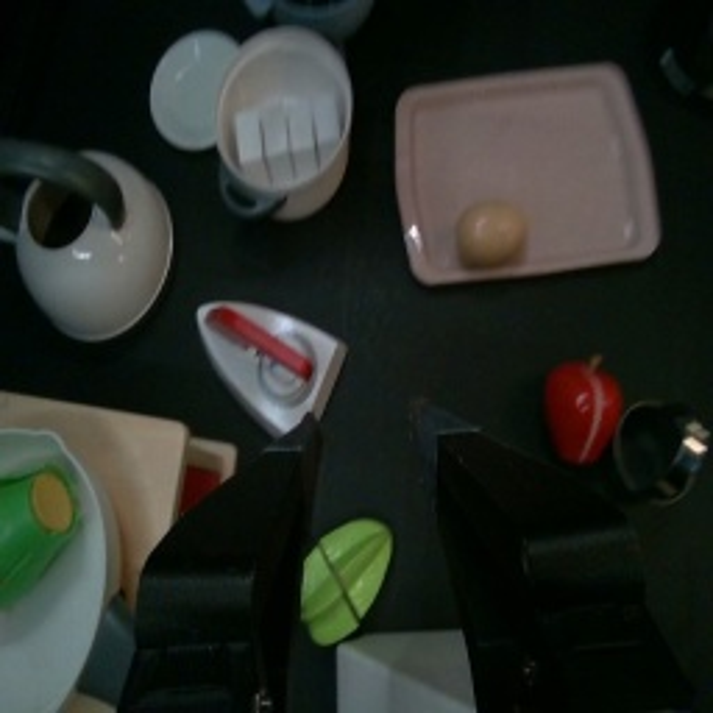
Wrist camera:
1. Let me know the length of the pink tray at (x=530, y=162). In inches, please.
I'd put the pink tray at (x=530, y=162) at 9 inches.
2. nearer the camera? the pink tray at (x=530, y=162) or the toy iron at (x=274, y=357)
The toy iron is closer to the camera.
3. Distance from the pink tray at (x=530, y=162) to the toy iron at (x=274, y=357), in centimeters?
It comes to 27 centimeters.
